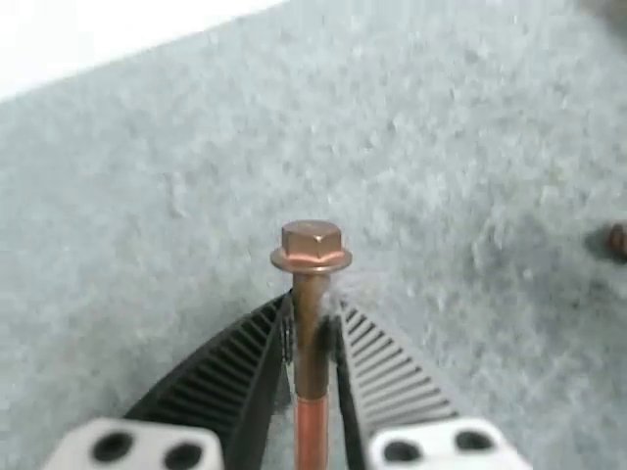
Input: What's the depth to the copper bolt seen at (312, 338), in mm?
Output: 121 millimeters.
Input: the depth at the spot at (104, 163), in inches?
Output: 12.7 inches.
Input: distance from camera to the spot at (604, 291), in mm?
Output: 184 millimeters.
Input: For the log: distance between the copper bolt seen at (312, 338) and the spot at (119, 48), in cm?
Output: 38.8 centimeters.
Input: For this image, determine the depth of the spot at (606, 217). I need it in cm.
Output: 20.1 centimeters.
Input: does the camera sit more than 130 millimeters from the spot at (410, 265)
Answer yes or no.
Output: Yes.
